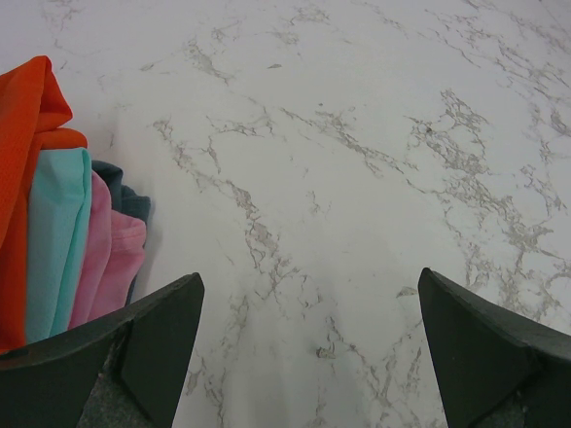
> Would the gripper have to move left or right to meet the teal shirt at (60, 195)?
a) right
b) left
b
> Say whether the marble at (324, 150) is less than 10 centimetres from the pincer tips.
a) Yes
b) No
b
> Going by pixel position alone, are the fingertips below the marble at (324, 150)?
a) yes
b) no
a
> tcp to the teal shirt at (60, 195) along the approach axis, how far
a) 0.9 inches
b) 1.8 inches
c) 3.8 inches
b
